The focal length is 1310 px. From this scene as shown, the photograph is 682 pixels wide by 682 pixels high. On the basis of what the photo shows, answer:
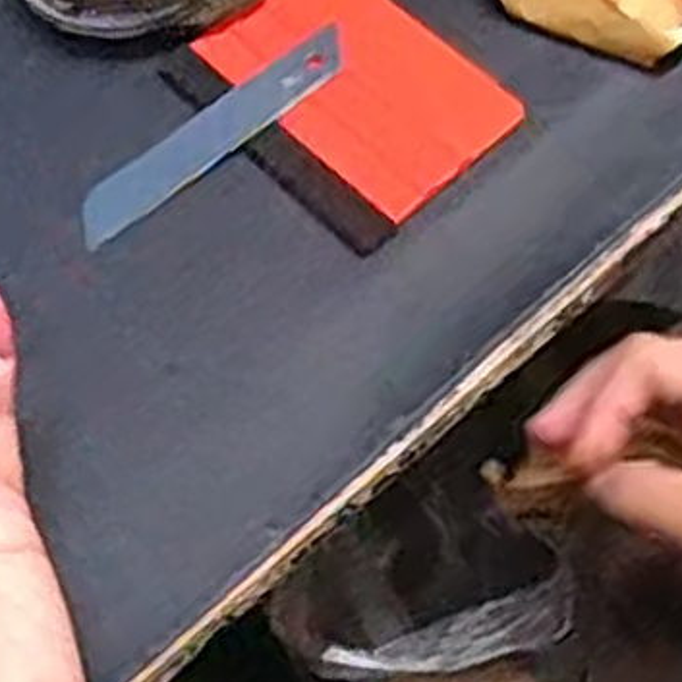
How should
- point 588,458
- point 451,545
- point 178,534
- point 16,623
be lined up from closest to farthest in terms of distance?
1. point 16,623
2. point 178,534
3. point 588,458
4. point 451,545

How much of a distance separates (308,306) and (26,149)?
0.352 feet

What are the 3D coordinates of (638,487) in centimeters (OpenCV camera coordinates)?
(9.3, 4.6, 40.6)

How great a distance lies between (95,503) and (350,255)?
4.15 inches

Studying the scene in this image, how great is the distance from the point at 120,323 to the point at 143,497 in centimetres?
5.7

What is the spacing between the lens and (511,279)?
0.387 m

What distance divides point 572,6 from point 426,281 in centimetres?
10.5

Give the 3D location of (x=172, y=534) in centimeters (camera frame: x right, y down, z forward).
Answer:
(-4.7, 5.4, 36.3)

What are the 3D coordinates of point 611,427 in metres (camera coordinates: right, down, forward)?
(0.089, 0.029, 0.426)

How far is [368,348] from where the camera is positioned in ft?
1.266

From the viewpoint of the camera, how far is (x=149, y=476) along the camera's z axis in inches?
14.67

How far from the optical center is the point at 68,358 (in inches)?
15.38

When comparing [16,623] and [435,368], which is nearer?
[16,623]

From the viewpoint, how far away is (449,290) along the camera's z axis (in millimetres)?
388

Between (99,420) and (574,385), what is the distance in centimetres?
16.1

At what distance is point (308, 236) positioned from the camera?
402mm

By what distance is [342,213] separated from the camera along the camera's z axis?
15.84 inches

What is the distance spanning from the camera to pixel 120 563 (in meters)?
0.358

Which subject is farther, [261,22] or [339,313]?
[261,22]

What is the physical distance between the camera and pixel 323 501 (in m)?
0.369

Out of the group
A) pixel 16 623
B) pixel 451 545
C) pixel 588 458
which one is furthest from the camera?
pixel 451 545

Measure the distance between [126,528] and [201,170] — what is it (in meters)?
0.119
